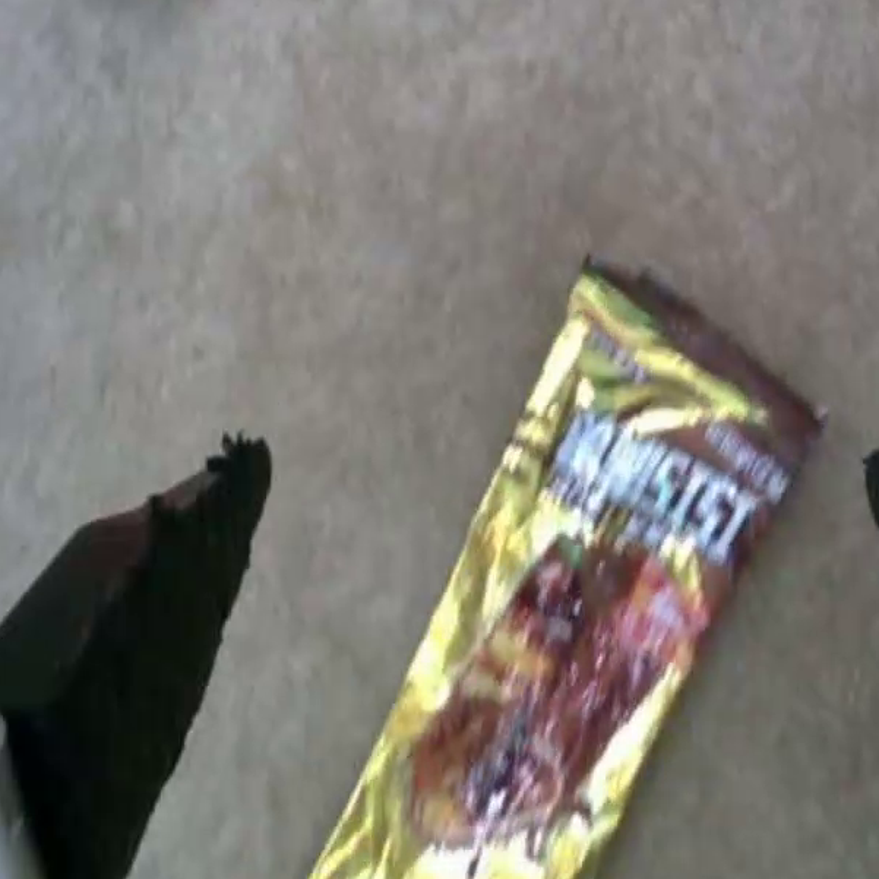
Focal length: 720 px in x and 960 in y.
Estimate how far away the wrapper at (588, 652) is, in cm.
20.7
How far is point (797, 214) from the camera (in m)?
0.215
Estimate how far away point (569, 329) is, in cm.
21.2
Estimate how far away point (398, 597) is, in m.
0.239
